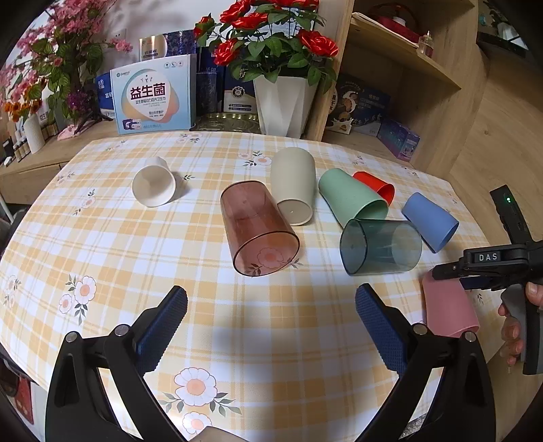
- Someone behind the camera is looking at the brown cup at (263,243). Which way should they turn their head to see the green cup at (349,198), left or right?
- Right
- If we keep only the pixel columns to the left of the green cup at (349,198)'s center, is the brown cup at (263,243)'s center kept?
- Yes
